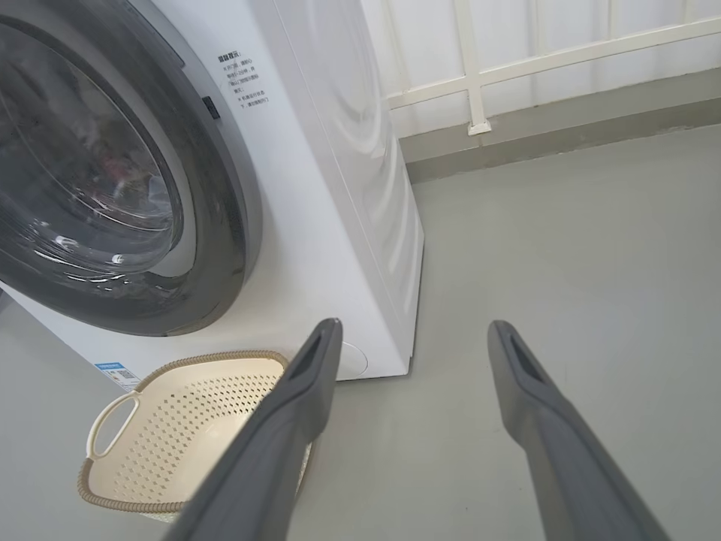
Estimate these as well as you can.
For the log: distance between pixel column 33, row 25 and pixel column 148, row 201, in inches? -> 8.8 in.
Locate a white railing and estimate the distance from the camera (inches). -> column 472, row 68, 39.9 in
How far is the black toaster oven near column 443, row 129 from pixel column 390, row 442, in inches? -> I can't find the black toaster oven in this picture.
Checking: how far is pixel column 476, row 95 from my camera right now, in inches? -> 41.5 in.
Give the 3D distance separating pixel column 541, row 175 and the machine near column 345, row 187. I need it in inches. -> 28.9 in.
